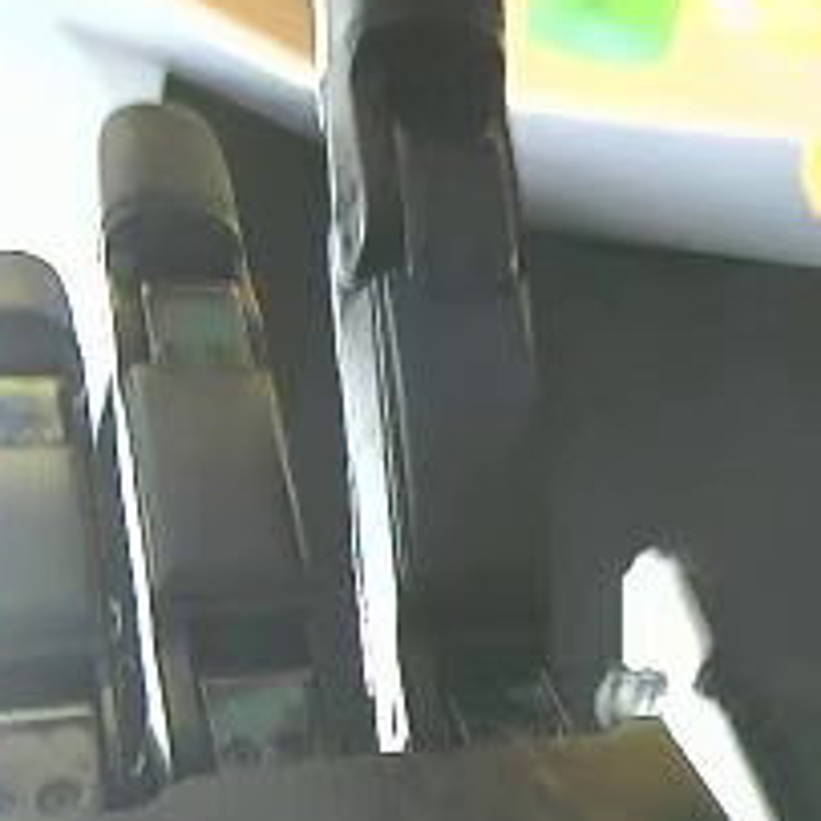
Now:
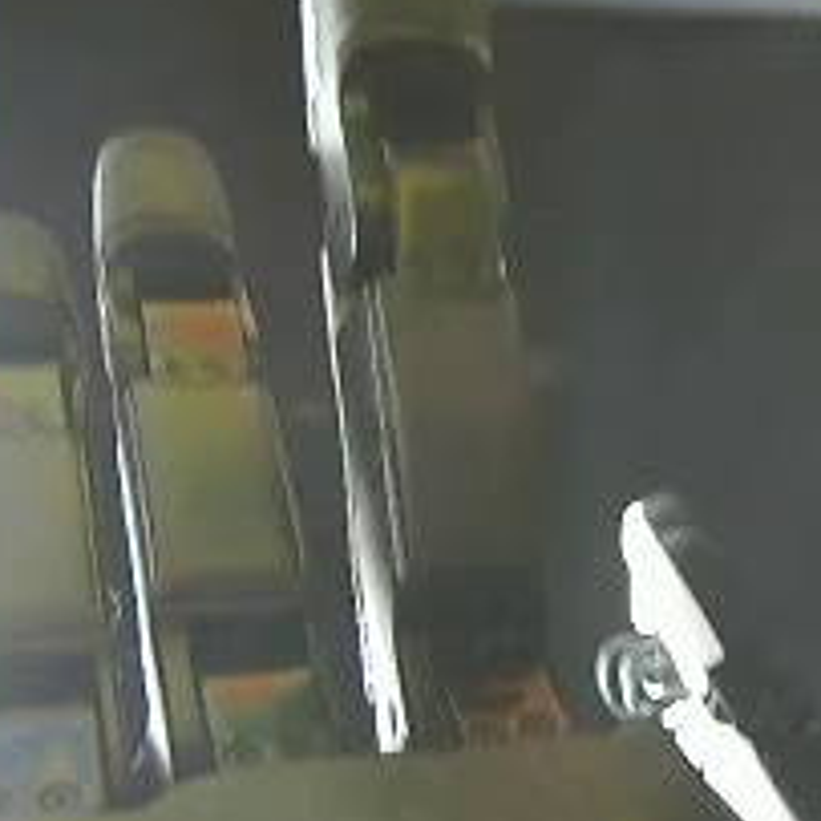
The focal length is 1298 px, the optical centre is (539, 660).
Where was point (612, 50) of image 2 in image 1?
[627, 268]
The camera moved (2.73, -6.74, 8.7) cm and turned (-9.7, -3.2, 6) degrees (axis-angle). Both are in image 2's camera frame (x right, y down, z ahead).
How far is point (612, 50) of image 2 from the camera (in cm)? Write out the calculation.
In image 1: (627, 268)
Lens distortion: too large to triangulate
Depth ~ 63.6 cm
